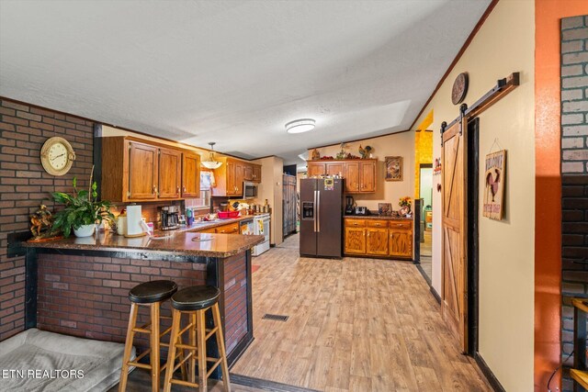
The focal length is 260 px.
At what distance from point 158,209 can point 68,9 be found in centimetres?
314

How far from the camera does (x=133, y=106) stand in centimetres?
279

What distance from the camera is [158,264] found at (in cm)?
225

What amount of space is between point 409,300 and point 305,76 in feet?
10.1

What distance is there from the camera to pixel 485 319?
6.91 ft

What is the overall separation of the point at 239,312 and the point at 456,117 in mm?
2894

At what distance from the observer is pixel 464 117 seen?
2391 mm

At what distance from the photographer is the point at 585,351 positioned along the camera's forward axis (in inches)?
51.5

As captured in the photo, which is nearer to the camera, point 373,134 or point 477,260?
point 477,260

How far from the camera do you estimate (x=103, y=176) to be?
10.6ft

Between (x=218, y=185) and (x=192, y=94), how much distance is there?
3.02m

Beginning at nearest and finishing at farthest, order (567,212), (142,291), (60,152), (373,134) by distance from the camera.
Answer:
(567,212) < (142,291) < (60,152) < (373,134)

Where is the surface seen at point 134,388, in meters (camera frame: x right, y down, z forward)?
(-1.18, 1.43, 1.96)

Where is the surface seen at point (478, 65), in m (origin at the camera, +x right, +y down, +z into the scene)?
(1.52, -1.08, 2.18)

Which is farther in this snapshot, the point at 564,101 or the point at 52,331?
the point at 52,331

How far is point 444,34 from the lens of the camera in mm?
2195

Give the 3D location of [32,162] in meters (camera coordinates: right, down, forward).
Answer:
(-2.52, -0.33, 2.54)

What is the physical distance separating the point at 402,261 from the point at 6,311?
5.76 metres

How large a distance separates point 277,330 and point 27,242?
248 centimetres

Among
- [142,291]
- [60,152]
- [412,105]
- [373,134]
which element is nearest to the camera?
[142,291]

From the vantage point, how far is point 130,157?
3277mm

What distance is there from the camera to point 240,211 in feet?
19.7

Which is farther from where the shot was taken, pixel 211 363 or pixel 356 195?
pixel 356 195
